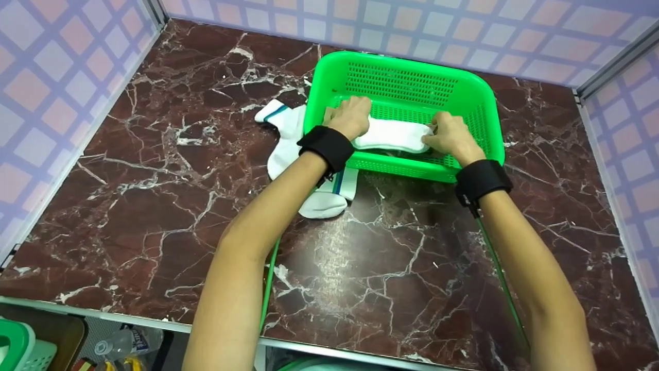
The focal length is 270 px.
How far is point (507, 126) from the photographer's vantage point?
0.662 metres

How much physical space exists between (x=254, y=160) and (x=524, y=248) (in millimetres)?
484

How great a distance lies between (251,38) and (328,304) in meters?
0.677

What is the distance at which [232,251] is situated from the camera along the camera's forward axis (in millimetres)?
307

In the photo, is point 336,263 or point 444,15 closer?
point 336,263

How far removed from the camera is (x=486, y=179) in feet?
1.334

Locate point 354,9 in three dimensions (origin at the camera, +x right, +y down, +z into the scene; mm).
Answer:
(55, -453, 676)

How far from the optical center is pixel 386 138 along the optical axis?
558 mm

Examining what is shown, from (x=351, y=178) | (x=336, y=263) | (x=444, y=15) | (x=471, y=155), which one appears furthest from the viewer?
(x=444, y=15)

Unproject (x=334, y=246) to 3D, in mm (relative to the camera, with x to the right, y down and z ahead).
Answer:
(5, 101, 496)

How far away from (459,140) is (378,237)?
0.724 ft

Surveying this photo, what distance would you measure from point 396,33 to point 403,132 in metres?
0.332

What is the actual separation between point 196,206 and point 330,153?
0.953 ft

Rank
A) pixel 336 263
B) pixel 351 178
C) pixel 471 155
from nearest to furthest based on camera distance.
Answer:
pixel 471 155, pixel 336 263, pixel 351 178

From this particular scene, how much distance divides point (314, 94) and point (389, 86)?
0.206 meters

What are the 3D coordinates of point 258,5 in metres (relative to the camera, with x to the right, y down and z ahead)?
(-0.192, -0.481, 0.704)

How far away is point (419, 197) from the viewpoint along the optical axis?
0.557 metres

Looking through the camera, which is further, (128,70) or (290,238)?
(128,70)

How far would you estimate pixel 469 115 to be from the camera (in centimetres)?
60.7

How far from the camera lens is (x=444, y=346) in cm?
44.2

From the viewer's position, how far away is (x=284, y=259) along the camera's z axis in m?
0.482

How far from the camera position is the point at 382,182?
56.3 cm

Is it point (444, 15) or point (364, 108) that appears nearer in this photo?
point (364, 108)
